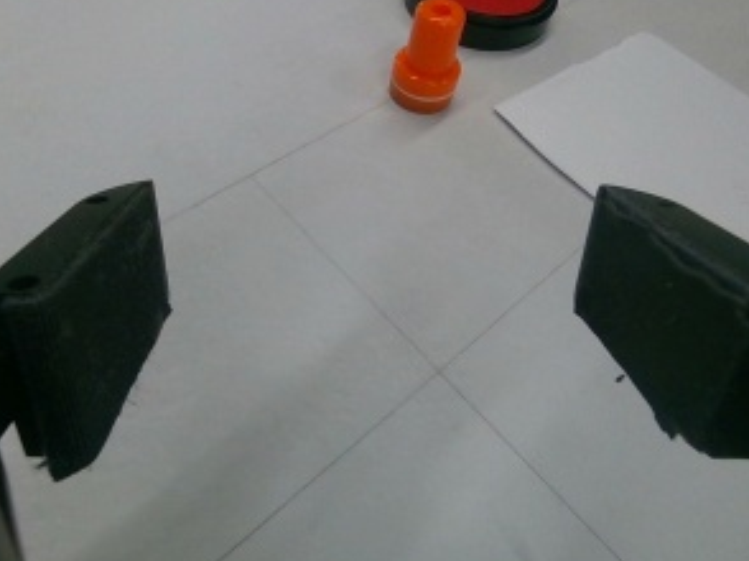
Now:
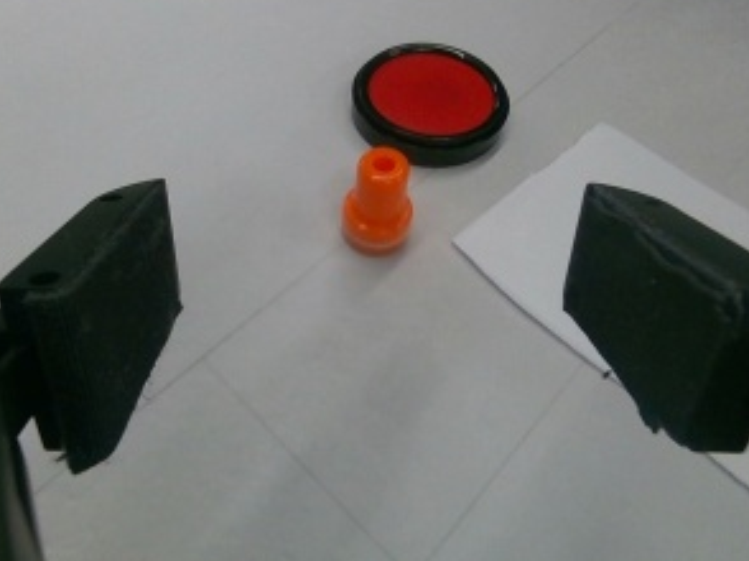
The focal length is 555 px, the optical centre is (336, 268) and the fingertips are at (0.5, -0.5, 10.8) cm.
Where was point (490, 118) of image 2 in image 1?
[538, 8]
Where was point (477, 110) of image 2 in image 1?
out of view
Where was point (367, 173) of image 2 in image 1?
[425, 16]
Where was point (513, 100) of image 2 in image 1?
out of view
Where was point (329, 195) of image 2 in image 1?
[379, 60]
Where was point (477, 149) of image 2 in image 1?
[523, 37]
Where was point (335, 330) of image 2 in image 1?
[377, 166]
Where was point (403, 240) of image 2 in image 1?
[448, 100]
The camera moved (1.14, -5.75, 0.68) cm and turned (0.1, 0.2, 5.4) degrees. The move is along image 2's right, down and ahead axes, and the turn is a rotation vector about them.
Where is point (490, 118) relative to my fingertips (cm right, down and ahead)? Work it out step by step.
In image 1: (538, 8)
Lens distortion: small
Corrected for the turn = (538, 8) rotated by (-0.1, -0.2, -5.4) degrees = (510, -8)
Shift in y = -8 − 118 = -126 px
Pixels from centre = -8 − 268 = -276 px
Depth = (focal length × move down − pixels from centre × move ahead) ÷ shift = (555 × (-5.75) − (-276) × 0.68) ÷ (-126) = (-3191.25 − (-187.68)) ÷ (-126) = -3003.57 ÷ (-126) = 23.8 cm
Right of the camera = (x − centre x) × depth ÷ focal length = (490 − 336) × 23.8 ÷ 555 = 6.6 cm
Down from the camera = (y − centre y) × depth ÷ focal length = (118 − 268) × 23.8 ÷ 555 = -6.4 cm
Offset = (right, down, depth) − fingertips = (6.6, -6.4, 23.8) − (0.5, -0.5, 10.8) = (6.1, -5.9, 13.0) cm
If I closed now, would that point be between the fingertips? no
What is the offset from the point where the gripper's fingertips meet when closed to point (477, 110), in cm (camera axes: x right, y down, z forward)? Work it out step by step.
In image 1: out of view, so can't triangulate
Depth ≈ 23.6 cm
Right of the camera = (x − centre x) × depth ÷ focal length = (477 − 336) × 23.6 ÷ 555 = 6.0 cm
Down from the camera = (y − centre y) × depth ÷ focal length = (110 − 268) × 23.6 ÷ 555 = -6.7 cm
Offset = (right, down, depth) − fingertips = (6.0, -6.7, 23.6) − (0.5, -0.5, 10.8) = (5.5, -6.2, 12.8) cm
If I closed now, would that point be between the fingertips? no
